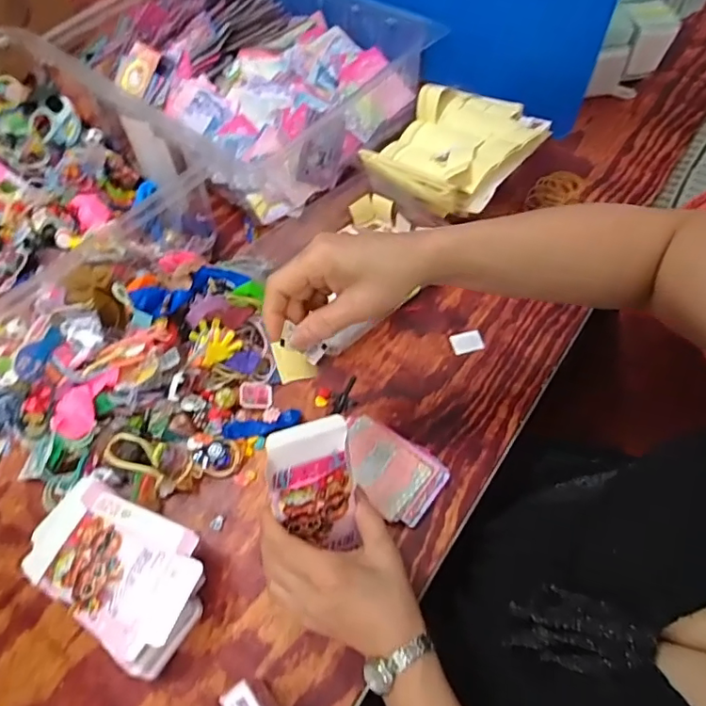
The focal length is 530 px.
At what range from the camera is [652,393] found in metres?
0.70

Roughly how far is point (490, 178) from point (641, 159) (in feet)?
0.84

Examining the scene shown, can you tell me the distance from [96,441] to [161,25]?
0.59m

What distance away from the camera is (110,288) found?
1.860ft

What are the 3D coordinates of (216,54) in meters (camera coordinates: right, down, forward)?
(-0.182, -0.398, 0.710)

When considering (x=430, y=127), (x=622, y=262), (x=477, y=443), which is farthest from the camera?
(x=430, y=127)

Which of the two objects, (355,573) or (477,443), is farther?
(477,443)

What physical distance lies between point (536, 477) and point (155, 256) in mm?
492

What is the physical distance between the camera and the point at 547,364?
1.852 ft

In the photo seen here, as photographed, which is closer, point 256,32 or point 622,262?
point 622,262

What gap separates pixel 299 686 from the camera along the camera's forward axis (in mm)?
441

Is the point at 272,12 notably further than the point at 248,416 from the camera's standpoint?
Yes

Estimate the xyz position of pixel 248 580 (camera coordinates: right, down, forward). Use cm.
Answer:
(-9.4, 20.3, 47.7)

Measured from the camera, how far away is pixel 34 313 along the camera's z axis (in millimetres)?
588

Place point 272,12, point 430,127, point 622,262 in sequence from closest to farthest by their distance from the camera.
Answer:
1. point 622,262
2. point 430,127
3. point 272,12

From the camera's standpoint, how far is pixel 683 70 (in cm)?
78.9

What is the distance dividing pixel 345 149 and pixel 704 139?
2.254 feet

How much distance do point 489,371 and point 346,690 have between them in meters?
0.32

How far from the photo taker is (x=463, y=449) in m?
0.52

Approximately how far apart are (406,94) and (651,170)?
1.108 ft

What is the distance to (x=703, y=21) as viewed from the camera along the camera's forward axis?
83.9 cm

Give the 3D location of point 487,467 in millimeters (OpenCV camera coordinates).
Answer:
(130, 111, 517)

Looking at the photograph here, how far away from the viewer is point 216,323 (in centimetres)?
54.9
